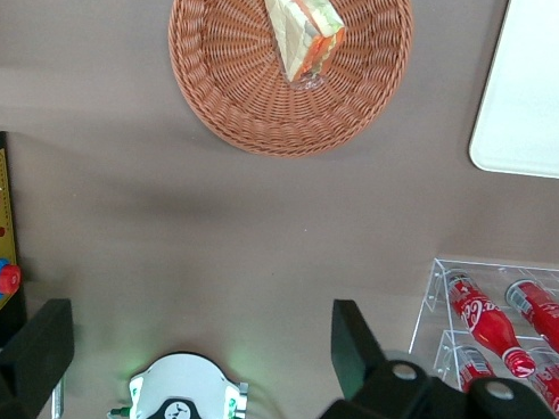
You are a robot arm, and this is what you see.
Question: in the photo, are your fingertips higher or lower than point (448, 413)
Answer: higher

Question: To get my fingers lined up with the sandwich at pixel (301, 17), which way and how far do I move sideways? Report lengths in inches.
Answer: right by 3.2

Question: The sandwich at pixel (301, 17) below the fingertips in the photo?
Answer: no

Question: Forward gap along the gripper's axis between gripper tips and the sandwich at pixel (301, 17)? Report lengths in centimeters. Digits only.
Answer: 33.7

